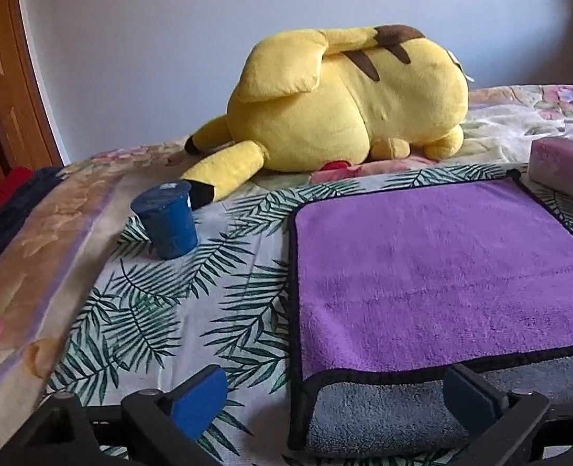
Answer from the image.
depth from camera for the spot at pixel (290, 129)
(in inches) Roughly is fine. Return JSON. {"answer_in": 22}
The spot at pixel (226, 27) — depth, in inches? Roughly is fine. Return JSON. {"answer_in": 57}
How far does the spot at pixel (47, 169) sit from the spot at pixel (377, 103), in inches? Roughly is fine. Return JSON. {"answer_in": 29}
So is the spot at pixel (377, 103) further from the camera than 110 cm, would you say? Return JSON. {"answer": false}
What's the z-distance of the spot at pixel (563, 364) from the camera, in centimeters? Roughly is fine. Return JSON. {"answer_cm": 20}
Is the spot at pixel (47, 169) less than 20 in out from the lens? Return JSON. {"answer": false}
